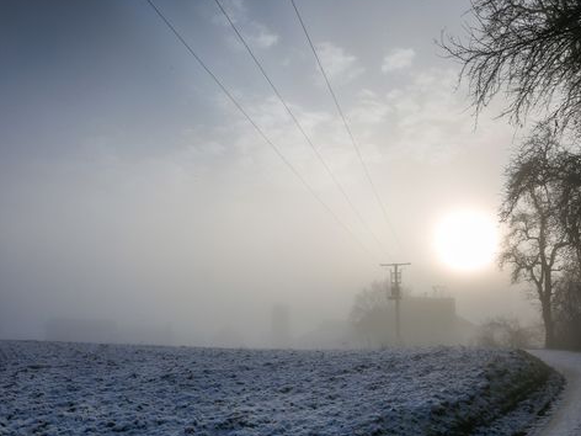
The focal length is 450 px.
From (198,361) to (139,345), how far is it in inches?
358

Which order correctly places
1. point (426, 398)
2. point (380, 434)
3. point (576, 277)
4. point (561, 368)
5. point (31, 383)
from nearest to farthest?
point (380, 434) → point (426, 398) → point (31, 383) → point (561, 368) → point (576, 277)

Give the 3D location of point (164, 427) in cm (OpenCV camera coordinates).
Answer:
(-266, 444, 966)

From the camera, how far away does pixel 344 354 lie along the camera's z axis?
22410mm

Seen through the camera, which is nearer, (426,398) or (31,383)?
(426,398)

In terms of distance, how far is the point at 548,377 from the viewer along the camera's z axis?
16590 mm

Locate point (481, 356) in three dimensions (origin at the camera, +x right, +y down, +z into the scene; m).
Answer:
(7.84, 5.67, 18.13)

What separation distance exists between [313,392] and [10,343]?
21374mm

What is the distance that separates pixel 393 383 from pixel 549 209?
30.2ft

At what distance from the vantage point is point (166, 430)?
9.46 metres

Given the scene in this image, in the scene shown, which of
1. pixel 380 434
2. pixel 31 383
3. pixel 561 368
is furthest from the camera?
pixel 561 368

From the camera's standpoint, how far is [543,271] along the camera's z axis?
123 ft

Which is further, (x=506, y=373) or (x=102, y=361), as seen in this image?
(x=102, y=361)

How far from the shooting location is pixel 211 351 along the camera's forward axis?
2412cm

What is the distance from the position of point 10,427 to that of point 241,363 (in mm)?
9978

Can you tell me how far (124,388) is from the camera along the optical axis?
1400 cm

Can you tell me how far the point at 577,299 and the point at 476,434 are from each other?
129 feet

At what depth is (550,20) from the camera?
6177mm

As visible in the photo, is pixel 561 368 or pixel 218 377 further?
pixel 561 368

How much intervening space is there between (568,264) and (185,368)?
99.4 ft

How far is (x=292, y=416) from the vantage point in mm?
10260

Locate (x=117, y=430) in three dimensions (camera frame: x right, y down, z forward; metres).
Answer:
(-3.62, 4.46, 9.62)

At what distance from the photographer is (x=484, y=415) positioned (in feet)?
35.9
